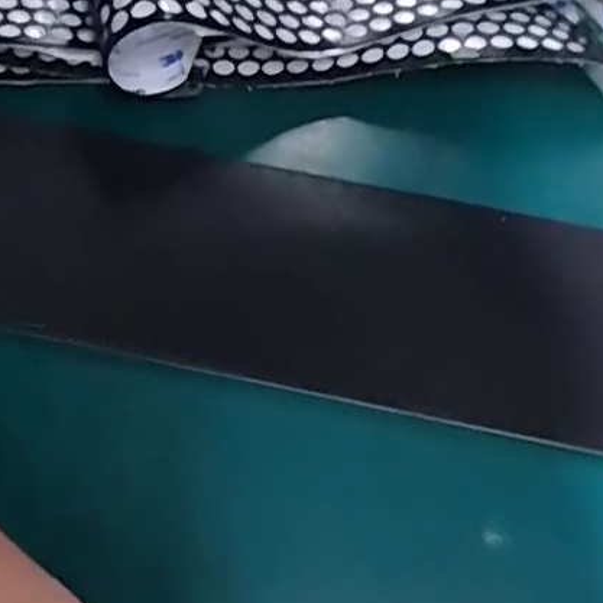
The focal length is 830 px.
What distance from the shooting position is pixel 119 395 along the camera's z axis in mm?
307

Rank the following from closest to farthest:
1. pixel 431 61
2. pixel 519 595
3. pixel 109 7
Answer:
pixel 519 595 < pixel 109 7 < pixel 431 61

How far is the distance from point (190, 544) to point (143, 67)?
20.3cm

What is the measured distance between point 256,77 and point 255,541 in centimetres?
20.8

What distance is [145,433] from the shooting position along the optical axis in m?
0.31

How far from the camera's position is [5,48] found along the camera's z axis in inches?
14.25

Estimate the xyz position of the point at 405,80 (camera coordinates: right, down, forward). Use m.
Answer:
(0.048, -0.101, 0.379)

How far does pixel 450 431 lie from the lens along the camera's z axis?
29.9 cm

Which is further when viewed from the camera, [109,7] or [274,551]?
[109,7]

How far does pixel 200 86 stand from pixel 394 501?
202 mm

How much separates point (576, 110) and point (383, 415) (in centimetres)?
18.5

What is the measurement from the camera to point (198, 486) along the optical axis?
11.93 inches

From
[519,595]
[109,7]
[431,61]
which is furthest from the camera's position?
[431,61]

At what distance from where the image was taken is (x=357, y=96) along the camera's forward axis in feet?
1.25

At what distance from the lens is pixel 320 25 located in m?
0.38

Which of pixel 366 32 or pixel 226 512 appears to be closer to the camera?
pixel 226 512

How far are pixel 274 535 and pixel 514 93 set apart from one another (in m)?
0.23

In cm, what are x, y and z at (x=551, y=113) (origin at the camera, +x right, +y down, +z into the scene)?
(11.7, -8.8, 38.9)

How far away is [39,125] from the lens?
367mm

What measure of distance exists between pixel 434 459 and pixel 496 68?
18.6cm

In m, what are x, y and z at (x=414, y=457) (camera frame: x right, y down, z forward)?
(0.039, 0.054, 0.295)

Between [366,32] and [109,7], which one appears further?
[366,32]

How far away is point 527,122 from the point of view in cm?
39.0
